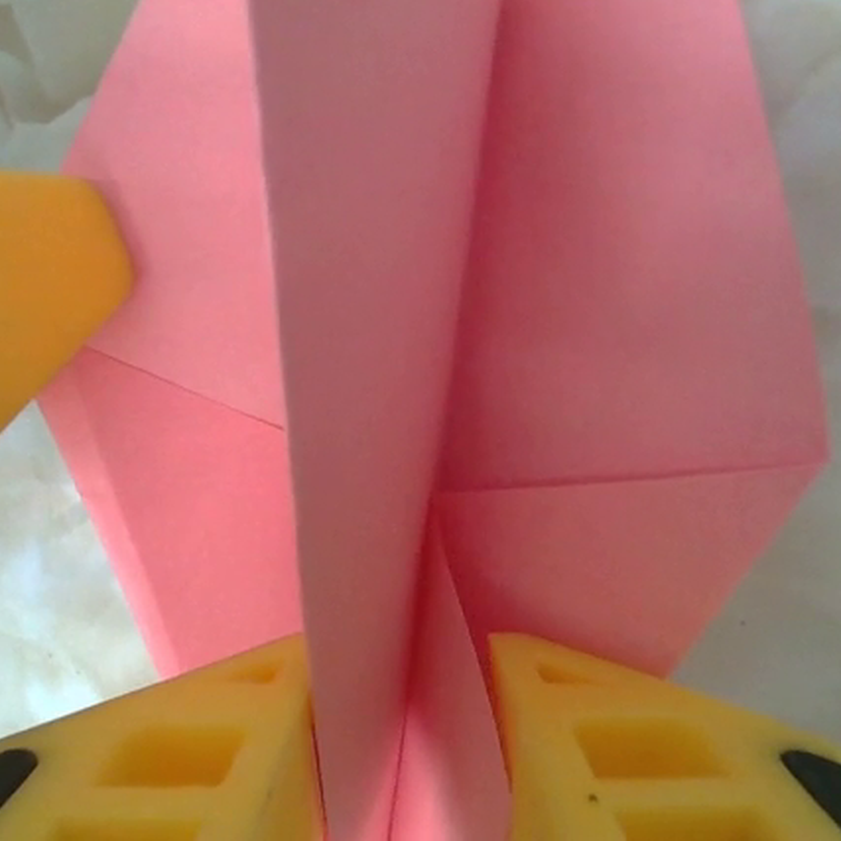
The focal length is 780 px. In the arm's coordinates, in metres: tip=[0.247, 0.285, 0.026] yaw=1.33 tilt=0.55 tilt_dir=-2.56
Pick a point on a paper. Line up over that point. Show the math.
Paper: at (430, 152)
Spot straight below the gripper: (411, 669)
Offset right in the image ~ 0.008 m
Offset up in the image ~ 0.059 m
Image right, in the arm's axes = (cos(yaw), sin(yaw)) = (cos(1.33), sin(1.33)) = (0.238, 0.971)
Image up, in the arm's axes = (-sin(yaw), cos(yaw)) = (-0.971, 0.238)
Move = offset right * image right + offset up * image up = 0.008 * (0.238, 0.971) + 0.059 * (-0.971, 0.238) = (-0.055, 0.022) m
Target = tip + move = (0.247, 0.285) + (-0.055, 0.022) = (0.192, 0.307) m
Distance to move = sqrt((-0.055)**2 + 0.022**2) = 0.059 m
Lined up to begin with (within 0.02 m)? 0.059 >= 0.02, so no
